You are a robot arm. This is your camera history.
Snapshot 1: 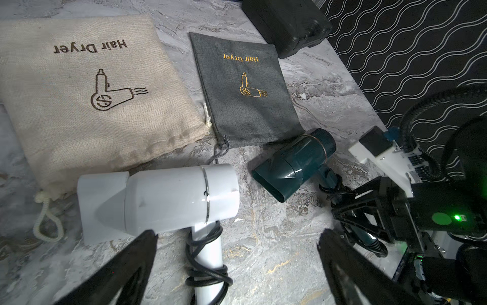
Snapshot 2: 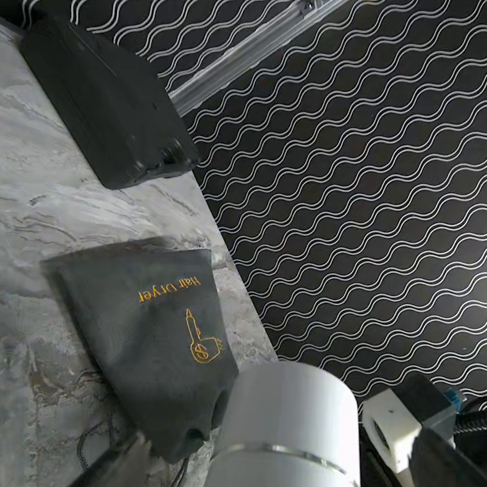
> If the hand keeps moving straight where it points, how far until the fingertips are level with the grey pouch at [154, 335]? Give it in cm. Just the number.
20.5
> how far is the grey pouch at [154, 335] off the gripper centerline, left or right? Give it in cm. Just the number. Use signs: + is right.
-13.4
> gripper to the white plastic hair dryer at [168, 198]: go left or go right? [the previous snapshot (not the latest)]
left
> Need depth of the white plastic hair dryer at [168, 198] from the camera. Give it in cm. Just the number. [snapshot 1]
17.4
